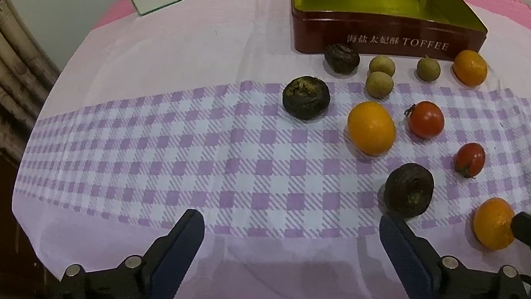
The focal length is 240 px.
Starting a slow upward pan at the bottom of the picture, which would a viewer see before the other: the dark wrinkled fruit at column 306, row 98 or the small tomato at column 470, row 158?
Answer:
the small tomato
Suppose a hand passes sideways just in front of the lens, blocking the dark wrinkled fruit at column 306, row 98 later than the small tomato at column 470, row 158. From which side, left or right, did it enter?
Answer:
right
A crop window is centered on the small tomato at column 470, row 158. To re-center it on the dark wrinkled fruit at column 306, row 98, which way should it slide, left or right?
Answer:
left
